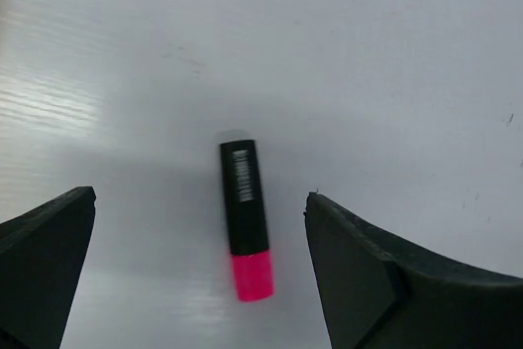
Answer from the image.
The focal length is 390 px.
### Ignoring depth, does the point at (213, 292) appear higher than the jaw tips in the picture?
No.

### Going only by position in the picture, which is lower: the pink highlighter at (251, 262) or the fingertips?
The pink highlighter at (251, 262).

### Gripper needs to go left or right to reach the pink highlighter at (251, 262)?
Right.

